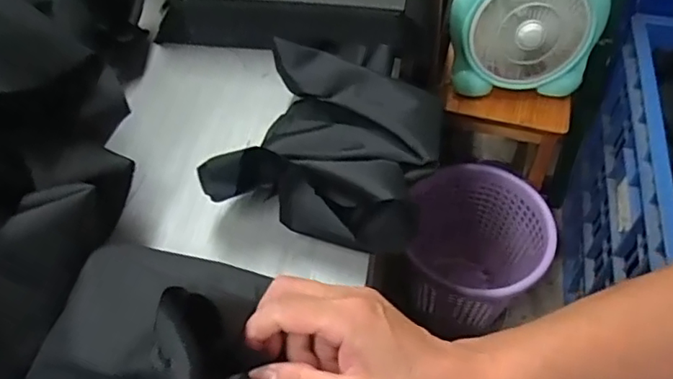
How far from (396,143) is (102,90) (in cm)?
23.1

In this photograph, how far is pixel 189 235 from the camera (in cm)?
46.5

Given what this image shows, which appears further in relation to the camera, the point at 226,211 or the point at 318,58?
the point at 318,58

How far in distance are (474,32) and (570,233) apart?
1.945 ft

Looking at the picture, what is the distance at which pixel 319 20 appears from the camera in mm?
559

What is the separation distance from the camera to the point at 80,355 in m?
0.34

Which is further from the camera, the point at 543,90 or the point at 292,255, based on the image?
the point at 543,90

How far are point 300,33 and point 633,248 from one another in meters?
0.64

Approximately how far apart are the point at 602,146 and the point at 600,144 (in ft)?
0.04

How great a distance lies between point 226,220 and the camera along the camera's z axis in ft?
1.53

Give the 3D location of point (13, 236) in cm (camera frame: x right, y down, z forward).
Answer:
(-19.5, 2.9, 34.8)

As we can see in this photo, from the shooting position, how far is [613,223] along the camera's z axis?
100.1 centimetres

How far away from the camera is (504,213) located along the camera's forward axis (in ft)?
3.59

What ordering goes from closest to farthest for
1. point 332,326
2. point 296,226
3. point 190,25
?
point 332,326 < point 296,226 < point 190,25

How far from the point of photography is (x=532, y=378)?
327mm

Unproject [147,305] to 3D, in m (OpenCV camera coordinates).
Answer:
(-0.122, 0.075, 0.372)

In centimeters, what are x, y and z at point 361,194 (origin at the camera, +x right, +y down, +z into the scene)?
(1.8, 0.4, 42.3)

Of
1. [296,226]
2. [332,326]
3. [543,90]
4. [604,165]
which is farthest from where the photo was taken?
[604,165]

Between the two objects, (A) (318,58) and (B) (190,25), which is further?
(B) (190,25)

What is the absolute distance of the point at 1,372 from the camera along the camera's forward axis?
33.5cm

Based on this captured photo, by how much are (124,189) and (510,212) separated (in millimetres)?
818

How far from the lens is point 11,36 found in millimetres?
364

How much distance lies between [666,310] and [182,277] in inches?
12.20
